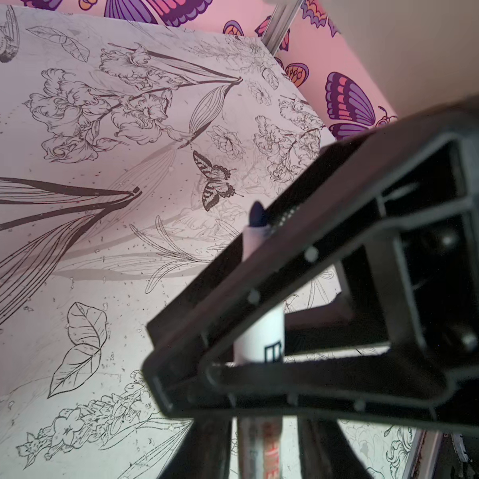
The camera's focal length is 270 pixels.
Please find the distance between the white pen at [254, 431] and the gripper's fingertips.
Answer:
The fingertips are 1.6 cm from the white pen at [254, 431].
